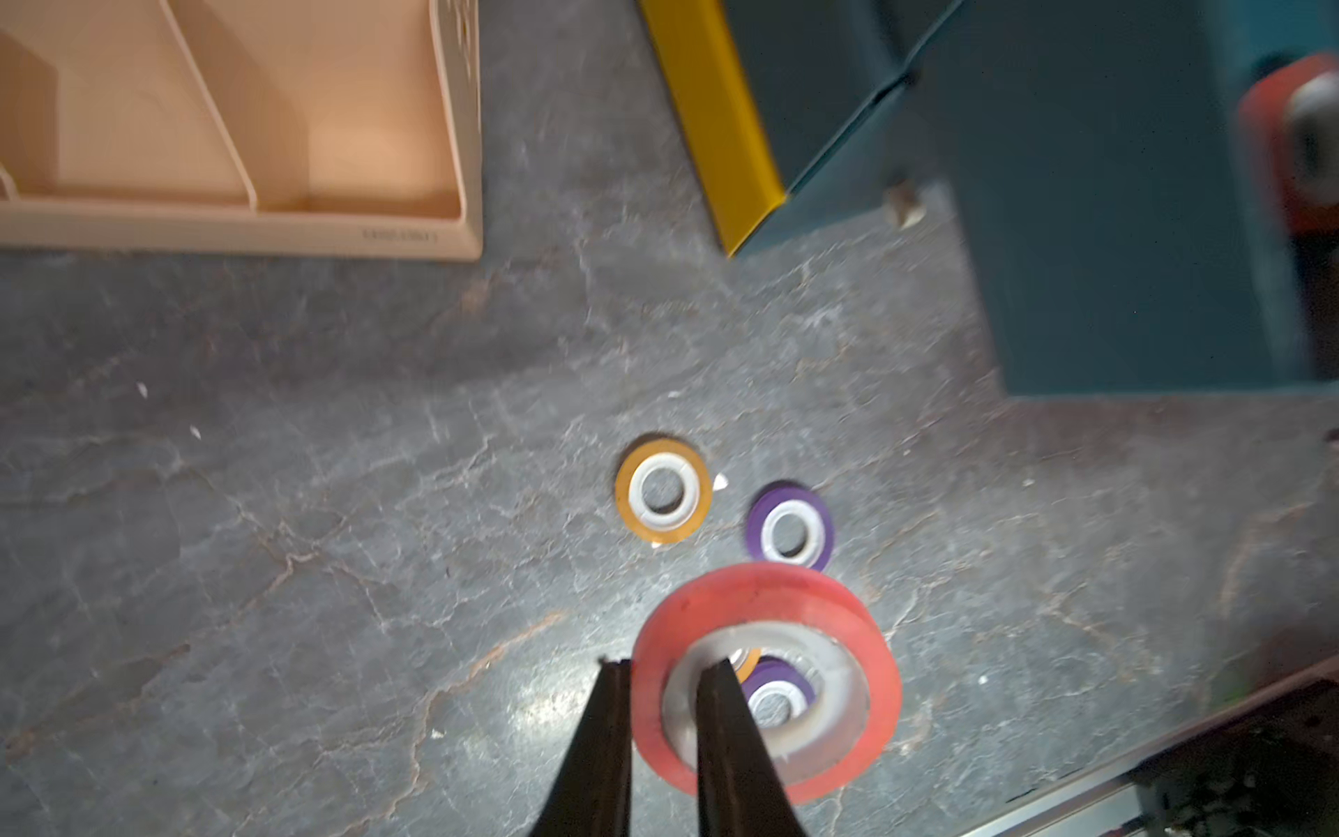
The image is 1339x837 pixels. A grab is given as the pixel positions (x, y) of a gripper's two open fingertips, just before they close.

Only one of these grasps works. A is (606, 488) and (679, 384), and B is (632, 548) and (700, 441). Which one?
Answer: B

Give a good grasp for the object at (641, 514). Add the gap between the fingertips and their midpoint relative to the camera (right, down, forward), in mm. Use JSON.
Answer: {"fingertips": [[632, 556], [691, 428]], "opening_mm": 75, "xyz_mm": [-1, 40, 268]}

